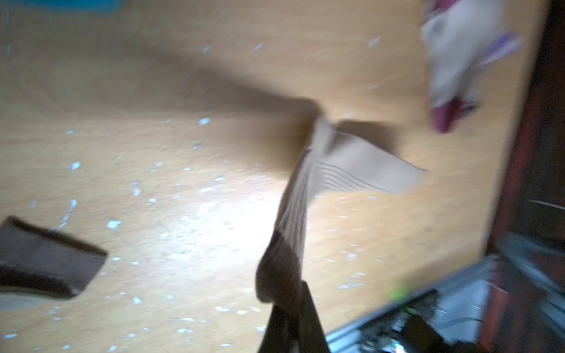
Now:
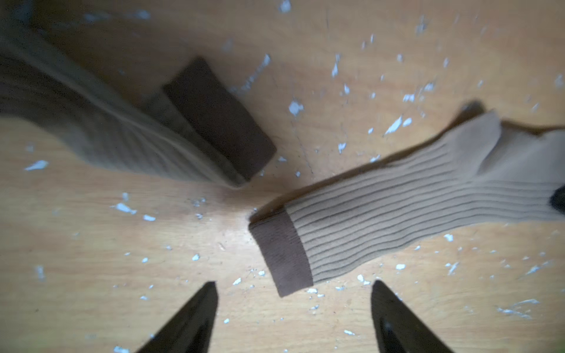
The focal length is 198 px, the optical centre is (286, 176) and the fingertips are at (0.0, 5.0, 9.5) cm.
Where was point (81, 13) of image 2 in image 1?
out of view
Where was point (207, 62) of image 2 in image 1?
[20, 219]
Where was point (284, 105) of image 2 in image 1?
[103, 225]
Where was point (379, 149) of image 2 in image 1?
[197, 227]
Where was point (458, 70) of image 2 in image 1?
[238, 162]
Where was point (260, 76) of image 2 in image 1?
[73, 214]
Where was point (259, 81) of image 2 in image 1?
[73, 217]
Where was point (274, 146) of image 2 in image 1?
[105, 254]
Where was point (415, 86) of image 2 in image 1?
[208, 181]
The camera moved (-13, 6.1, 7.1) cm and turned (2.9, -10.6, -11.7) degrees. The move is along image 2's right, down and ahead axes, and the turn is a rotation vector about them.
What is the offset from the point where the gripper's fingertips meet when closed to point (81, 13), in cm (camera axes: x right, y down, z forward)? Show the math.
Same point in image 1: out of view, so can't triangulate
Depth ≈ 9.9 cm
Right of the camera ≈ -10.3 cm
Down from the camera ≈ -7.7 cm
From the fingertips = (right, down, depth) − fingertips = (-10.3, -7.7, 9.9) − (0.0, 5.0, 9.5) = (-10.3, -12.7, 0.4) cm
Between the fingers? no
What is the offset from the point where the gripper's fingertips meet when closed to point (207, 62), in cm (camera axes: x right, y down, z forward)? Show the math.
Same point in image 1: (20, 219)
Lens distortion: small, but non-square pixels can throw off triangulation
Depth ≈ 11.3 cm
Right of the camera ≈ -4.5 cm
Down from the camera ≈ -6.1 cm
From the fingertips = (right, down, depth) − fingertips = (-4.5, -6.1, 11.3) − (0.0, 5.0, 9.5) = (-4.5, -11.1, 1.8) cm
Between the fingers? no
